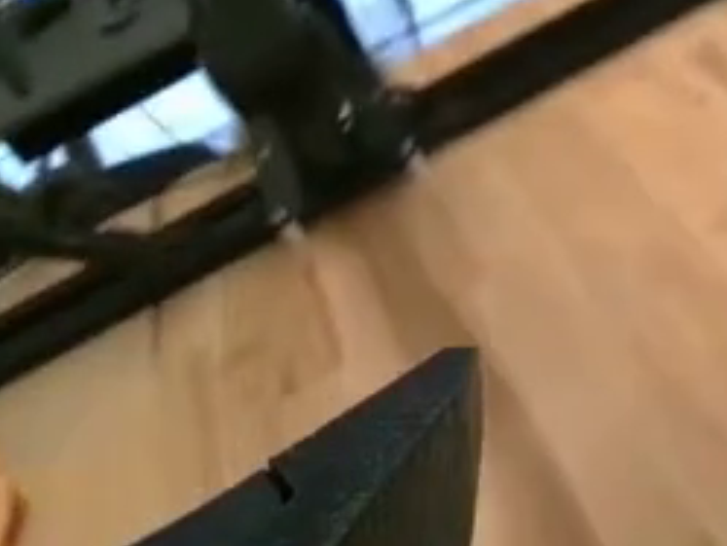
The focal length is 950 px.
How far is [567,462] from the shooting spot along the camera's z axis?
468 mm

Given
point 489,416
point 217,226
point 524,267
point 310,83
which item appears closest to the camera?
point 489,416

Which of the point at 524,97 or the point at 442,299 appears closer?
the point at 442,299

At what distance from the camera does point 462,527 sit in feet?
0.32

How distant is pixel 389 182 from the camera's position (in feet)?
2.47

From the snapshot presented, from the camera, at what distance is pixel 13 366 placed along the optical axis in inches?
31.33

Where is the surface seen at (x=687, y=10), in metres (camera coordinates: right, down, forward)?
(0.261, -0.215, 0.727)

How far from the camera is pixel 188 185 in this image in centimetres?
90.5

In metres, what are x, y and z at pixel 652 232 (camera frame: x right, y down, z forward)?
(0.176, -0.024, 0.559)

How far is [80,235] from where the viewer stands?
0.76 metres

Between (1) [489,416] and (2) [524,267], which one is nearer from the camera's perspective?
(1) [489,416]

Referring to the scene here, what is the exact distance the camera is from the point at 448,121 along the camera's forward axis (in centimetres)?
75.2

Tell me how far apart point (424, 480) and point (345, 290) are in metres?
0.59

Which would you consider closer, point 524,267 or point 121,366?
point 524,267

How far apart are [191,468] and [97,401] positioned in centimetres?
13.3

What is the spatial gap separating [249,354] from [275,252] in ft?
0.36

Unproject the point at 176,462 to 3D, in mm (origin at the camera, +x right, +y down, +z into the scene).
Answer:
(-107, 114, 624)

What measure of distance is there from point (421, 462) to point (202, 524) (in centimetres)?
2.0

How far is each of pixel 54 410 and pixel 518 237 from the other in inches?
13.81

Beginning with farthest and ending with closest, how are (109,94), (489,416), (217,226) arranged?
1. (109,94)
2. (217,226)
3. (489,416)

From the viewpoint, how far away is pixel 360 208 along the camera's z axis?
743 mm

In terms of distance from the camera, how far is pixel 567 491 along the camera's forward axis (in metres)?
0.46

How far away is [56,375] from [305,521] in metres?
0.73
